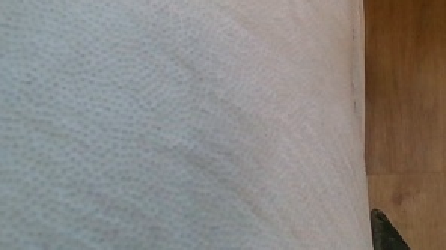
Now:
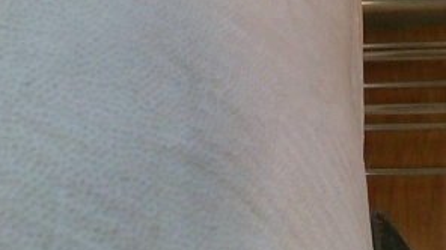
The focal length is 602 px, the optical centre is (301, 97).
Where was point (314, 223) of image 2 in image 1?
moved
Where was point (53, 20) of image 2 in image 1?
moved
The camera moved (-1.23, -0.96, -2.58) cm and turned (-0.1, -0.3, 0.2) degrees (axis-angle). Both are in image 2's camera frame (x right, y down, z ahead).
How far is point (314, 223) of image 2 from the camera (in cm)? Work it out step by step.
In image 1: it moved, so can't triangulate
Estimated depth ≈ 6.8 cm
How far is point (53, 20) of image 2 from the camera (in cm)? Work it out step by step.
In image 1: it moved, so can't triangulate
Estimated depth ≈ 6.0 cm
